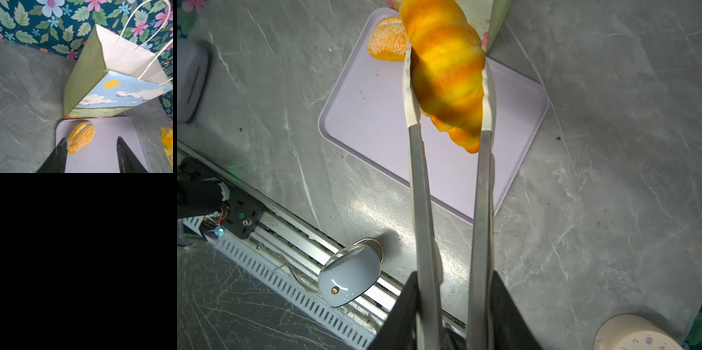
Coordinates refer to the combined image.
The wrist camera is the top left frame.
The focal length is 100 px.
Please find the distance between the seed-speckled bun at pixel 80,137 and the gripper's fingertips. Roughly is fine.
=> 22 cm.
